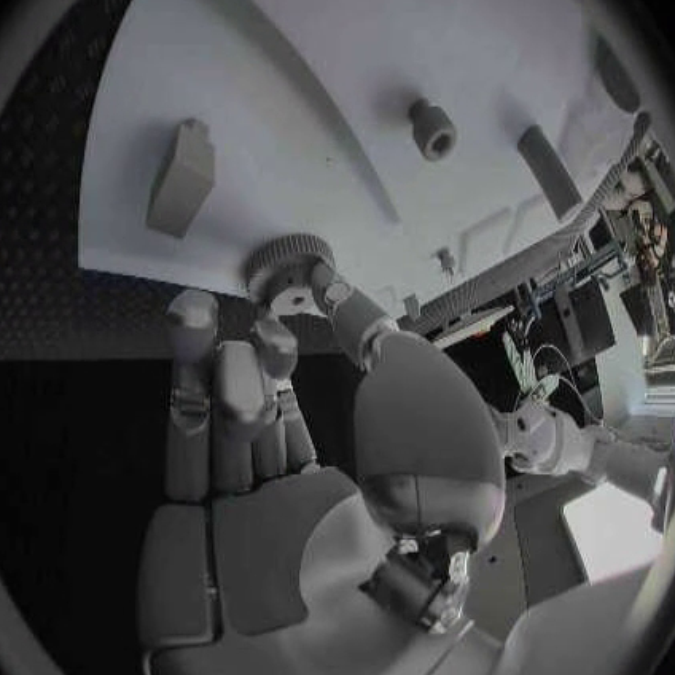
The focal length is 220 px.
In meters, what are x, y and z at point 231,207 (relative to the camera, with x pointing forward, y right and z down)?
(0.082, -0.046, -0.047)

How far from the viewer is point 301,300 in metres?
0.14

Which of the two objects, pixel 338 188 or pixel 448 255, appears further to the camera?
pixel 448 255

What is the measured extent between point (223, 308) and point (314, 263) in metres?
0.09

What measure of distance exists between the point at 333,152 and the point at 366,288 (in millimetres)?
141

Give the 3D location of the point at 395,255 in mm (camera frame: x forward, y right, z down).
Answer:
(171, 49, -55)

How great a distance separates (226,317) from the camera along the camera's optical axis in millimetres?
169

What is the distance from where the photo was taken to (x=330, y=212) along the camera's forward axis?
107 mm

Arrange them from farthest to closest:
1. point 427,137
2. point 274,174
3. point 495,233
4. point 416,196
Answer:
point 495,233 → point 416,196 → point 274,174 → point 427,137

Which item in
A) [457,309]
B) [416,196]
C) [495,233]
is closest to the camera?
[416,196]

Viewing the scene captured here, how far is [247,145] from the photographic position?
0.06 meters

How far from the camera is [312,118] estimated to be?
61 millimetres

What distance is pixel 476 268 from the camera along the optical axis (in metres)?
0.25

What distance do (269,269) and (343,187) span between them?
0.05 metres

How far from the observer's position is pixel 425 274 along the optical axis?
0.757 feet

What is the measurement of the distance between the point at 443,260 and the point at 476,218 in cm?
4.5

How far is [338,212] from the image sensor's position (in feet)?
0.36

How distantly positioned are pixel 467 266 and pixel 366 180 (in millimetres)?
193

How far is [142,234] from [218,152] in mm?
50

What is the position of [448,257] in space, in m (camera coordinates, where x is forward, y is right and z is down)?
(0.185, 0.105, -0.061)

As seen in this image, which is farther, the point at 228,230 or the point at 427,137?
the point at 228,230

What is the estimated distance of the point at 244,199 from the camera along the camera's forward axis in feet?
0.27

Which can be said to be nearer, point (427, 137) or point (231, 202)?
point (427, 137)
